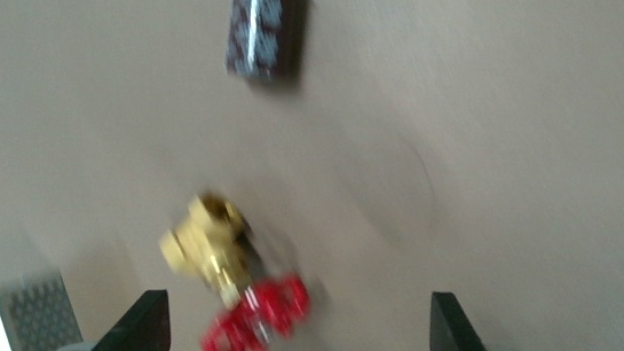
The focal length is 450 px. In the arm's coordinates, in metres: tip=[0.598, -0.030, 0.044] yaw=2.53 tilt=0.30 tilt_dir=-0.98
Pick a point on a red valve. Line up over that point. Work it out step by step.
Red valve: at (276, 304)
Going straight down, the gripper lands at: (334, 280)
Offset right in the image ≈ -0.014 m
Offset up in the image ≈ 0.000 m
Image right, in the arm's axes = (cos(yaw), sin(yaw)) = (cos(2.53), sin(2.53)) = (-0.819, 0.574)
Image up, in the arm's axes = (-sin(yaw), cos(yaw)) = (-0.574, -0.819)
Move = offset right * image right + offset up * image up = -0.014 * (-0.819, 0.574) + 0.000 * (-0.574, -0.819) = (0.011, -0.008) m
Goal = tip + move = (0.598, -0.030) + (0.011, -0.008) = (0.609, -0.038) m
Length of the move = sqrt(0.011^2 + (-0.008)^2) = 0.014 m
Lined up to begin with (within 0.02 m)? 0.014 < 0.02, so yes
